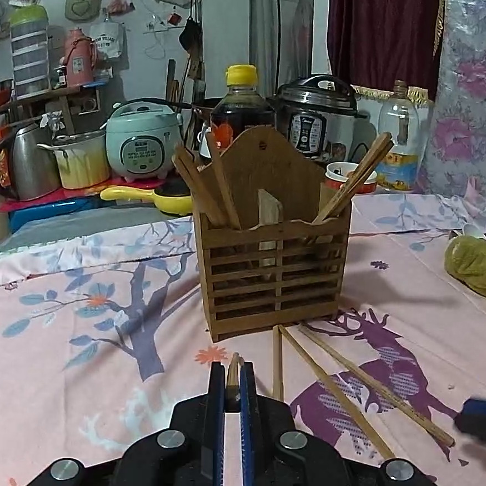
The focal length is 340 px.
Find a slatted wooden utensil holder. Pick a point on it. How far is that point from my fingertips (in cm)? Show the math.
Where the fingertips would meet: pixel (231, 376), depth ≈ 13.1 cm
Slatted wooden utensil holder: pixel (262, 276), depth ≈ 32.9 cm
Forward = object depth − fingertip depth = 32.9 − 13.1 = 19.8 cm
Right of the fingertips ≈ 3.0 cm
Down from the fingertips ≈ -4.5 cm
Distance = √(forward² + right² + down²) = √(19.8² + 3.0² + (-4.5)²) = 20.5 cm
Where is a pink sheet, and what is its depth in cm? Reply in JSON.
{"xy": [65, 349], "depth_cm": 32.5}
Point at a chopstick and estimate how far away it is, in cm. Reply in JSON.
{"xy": [309, 334], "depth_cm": 34.3}
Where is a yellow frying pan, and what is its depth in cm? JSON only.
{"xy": [170, 198], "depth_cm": 65.5}
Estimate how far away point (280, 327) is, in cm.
35.2
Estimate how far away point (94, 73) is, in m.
1.64
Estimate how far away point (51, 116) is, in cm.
157.1
